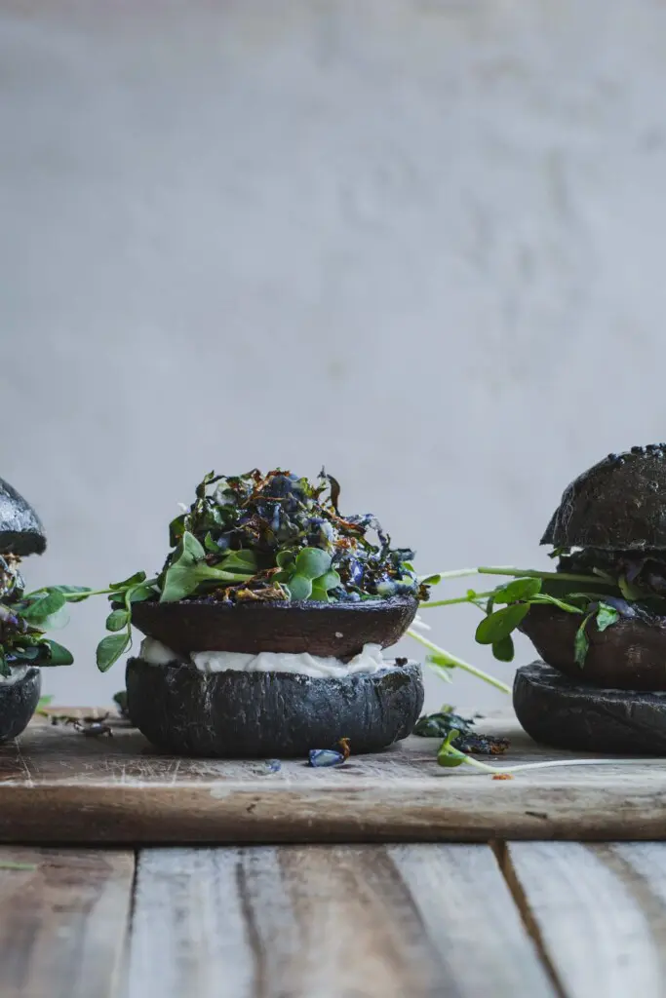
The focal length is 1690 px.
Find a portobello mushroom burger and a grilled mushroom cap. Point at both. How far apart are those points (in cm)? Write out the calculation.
Portobello mushroom burger: at (267, 625), depth ≈ 56.8 cm
Grilled mushroom cap: at (276, 626), depth ≈ 56.8 cm
Gap in the image plane ≈ 0.3 cm
Depth gap = 56.8 − 56.8 = 0.0 cm
Total distance = √(gap in the image plane² + depth gap²) = √(0.3² + 0.0²) = 0.3 cm
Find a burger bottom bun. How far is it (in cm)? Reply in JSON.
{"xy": [269, 710], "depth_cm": 56.7}
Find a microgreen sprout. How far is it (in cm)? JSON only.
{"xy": [461, 759], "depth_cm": 55.4}
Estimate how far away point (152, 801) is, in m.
0.508
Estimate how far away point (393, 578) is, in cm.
59.9
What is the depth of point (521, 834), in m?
0.513
